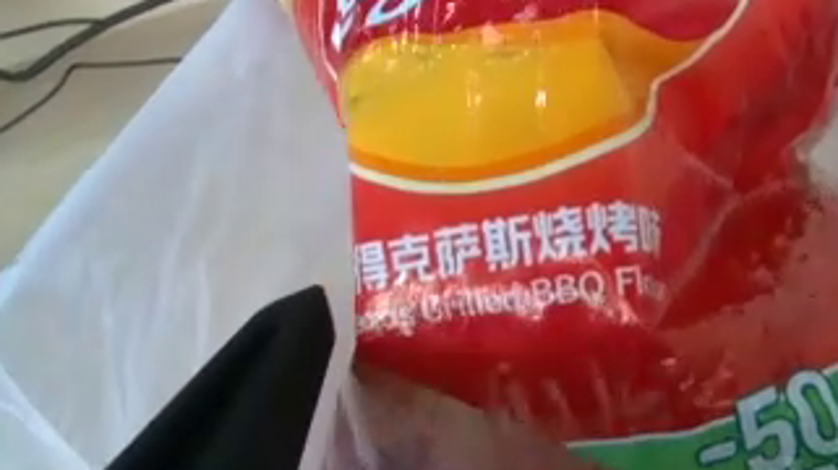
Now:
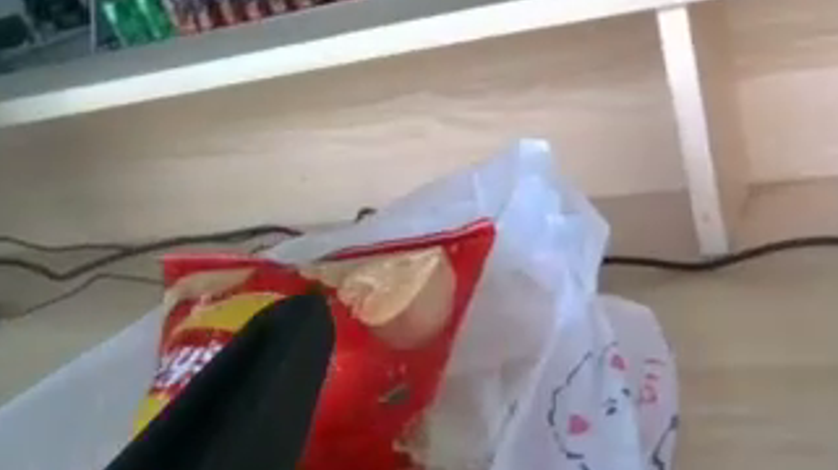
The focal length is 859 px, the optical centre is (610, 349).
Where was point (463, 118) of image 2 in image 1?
out of view
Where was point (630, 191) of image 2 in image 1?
out of view
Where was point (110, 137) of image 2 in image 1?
out of view
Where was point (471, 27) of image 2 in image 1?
out of view
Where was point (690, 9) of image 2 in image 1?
out of view
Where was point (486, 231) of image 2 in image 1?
out of view
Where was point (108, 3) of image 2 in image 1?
out of view
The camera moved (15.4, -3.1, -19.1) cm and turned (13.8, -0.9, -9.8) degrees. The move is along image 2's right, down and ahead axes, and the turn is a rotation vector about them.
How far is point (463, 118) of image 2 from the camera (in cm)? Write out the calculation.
Match in image 1: out of view, so can't triangulate
Depth ≈ 65.8 cm
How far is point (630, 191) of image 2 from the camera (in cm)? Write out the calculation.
Match in image 1: out of view, so can't triangulate
Depth ≈ 65.5 cm
